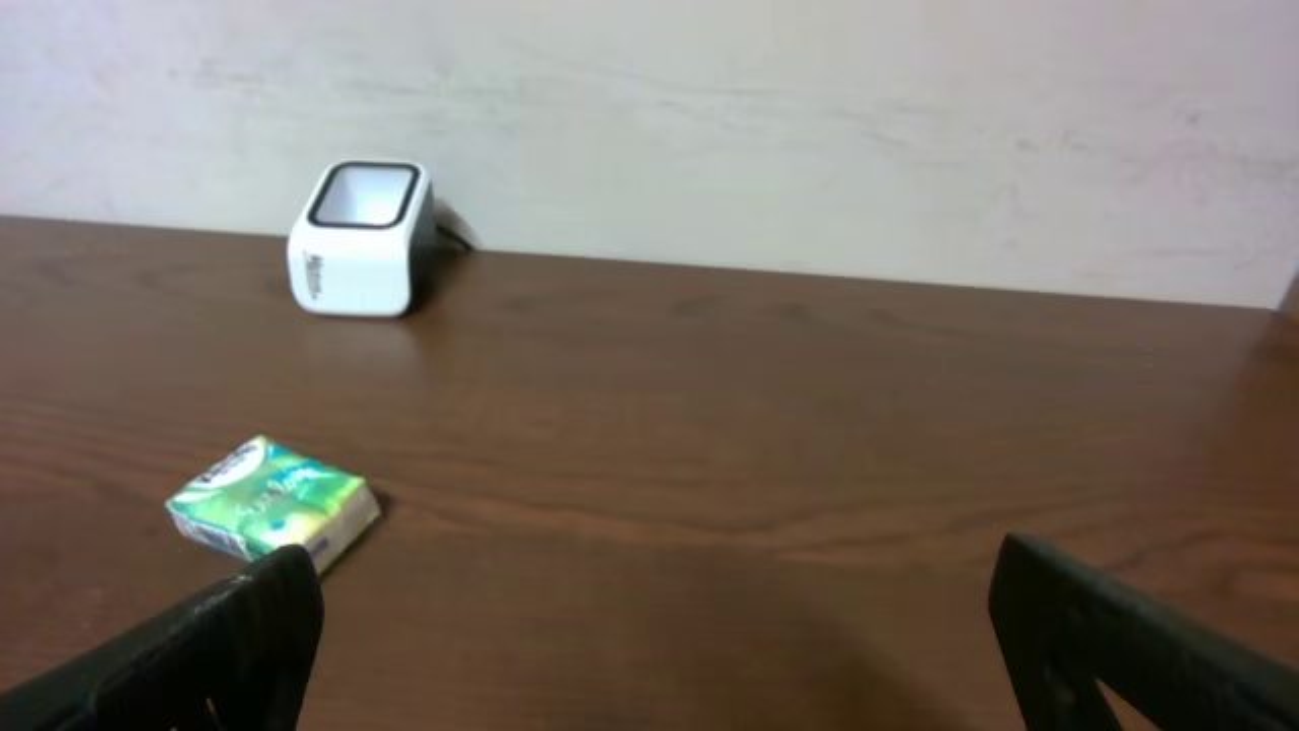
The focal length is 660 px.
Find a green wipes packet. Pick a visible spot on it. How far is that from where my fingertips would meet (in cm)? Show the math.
Where the fingertips would meet: at (642, 604), depth: about 9.5 cm
Green wipes packet: at (272, 500), depth: about 28.7 cm
Ahead = object depth - fingertip depth = 28.7 - 9.5 = 19.2 cm
Right of the fingertips: about -16.2 cm
Down from the fingertips: about 2.6 cm
Distance = sqrt(ahead^2 + right^2 + down^2) = sqrt(19.2^2 + (-16.2)^2 + 2.6^2) = 25.3 cm
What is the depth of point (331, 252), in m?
0.47
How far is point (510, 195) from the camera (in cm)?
57.5
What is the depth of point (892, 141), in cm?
52.7
